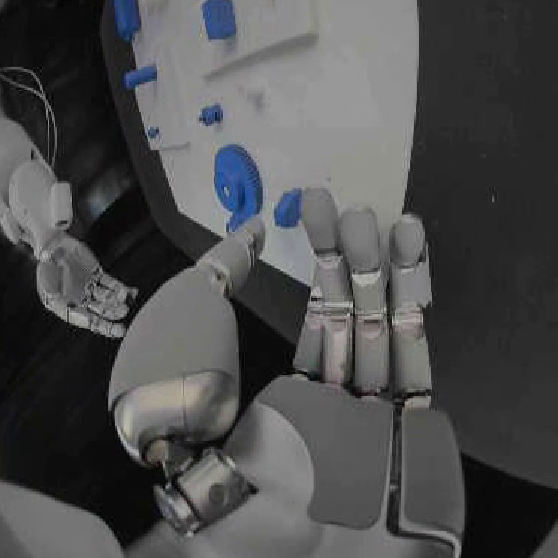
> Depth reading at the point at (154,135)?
Approx. 8.9 inches.
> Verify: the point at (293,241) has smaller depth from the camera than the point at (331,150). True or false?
False.
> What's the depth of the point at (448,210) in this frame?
Approx. 3.3 inches.
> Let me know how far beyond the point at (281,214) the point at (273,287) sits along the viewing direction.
Approx. 5.4 inches.
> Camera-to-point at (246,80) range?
Approx. 4.8 inches.
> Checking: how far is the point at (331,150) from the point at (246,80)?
Approx. 3.1 inches.
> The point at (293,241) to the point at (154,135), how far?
Approx. 9.3 inches.
